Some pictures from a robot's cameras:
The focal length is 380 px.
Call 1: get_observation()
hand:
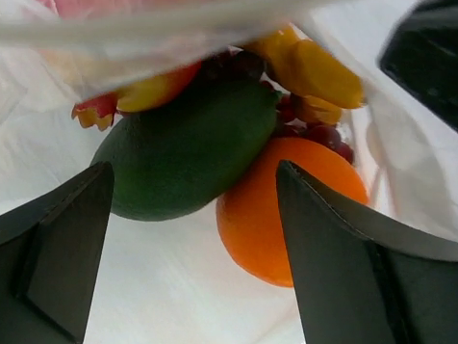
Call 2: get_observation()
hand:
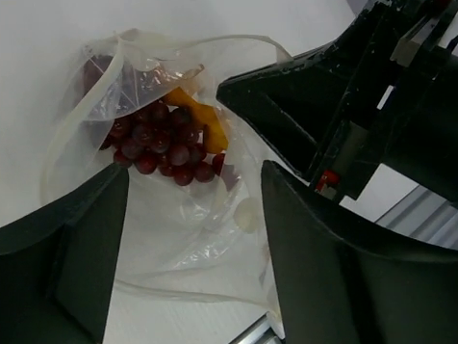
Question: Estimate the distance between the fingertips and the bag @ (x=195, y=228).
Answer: 10.1 inches

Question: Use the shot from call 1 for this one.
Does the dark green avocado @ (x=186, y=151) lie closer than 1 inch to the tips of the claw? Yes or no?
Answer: yes

